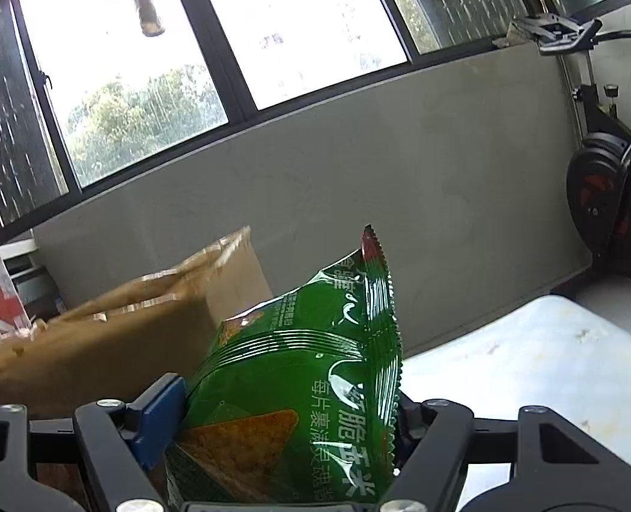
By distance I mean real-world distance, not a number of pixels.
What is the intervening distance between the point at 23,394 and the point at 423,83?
164.8cm

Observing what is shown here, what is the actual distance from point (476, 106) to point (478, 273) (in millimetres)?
657

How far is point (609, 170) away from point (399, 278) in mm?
880

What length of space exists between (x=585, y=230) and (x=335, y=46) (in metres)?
1.221

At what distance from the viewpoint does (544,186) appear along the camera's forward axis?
5.534 ft

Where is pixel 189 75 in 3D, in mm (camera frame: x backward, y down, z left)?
(-1621, -719, 481)

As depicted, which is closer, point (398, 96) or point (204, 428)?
point (204, 428)

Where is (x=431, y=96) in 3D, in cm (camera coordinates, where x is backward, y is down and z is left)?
(-159.9, -60.6, -45.1)

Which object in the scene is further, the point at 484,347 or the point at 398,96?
the point at 398,96

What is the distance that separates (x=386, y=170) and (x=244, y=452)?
5.196ft

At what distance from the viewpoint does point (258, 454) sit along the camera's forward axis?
0.098 m

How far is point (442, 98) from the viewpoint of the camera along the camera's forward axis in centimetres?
160.3

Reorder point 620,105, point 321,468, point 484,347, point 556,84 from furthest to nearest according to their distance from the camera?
point 556,84 → point 620,105 → point 484,347 → point 321,468

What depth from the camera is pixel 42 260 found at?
4.895 ft

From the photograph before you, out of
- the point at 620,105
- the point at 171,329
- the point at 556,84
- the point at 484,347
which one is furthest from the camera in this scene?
the point at 556,84

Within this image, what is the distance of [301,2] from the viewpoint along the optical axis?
5.347 ft

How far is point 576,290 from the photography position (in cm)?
153.1

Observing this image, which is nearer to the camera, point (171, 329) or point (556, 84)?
point (171, 329)

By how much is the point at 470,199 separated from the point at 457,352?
4.166 ft

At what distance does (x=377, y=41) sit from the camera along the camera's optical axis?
5.529ft

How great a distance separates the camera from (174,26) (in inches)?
62.27

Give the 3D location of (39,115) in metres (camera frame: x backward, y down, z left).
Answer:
(-1.577, -0.614, 1.149)

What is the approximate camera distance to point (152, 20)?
1.219m
